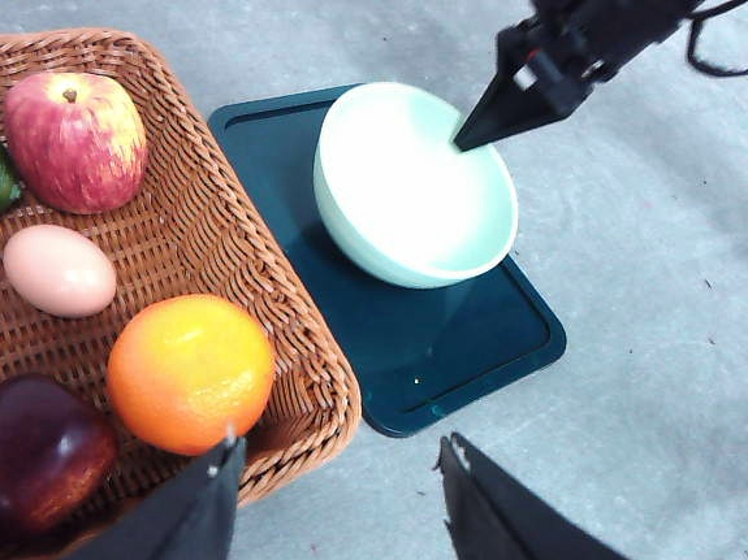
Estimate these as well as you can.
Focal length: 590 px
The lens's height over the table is 32 centimetres.
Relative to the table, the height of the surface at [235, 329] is 7 centimetres.
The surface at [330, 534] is 0 centimetres above the table.
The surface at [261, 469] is 6 centimetres above the table.
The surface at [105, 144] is 7 centimetres above the table.
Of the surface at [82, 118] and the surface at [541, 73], the surface at [541, 73] is higher.
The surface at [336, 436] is 6 centimetres above the table.
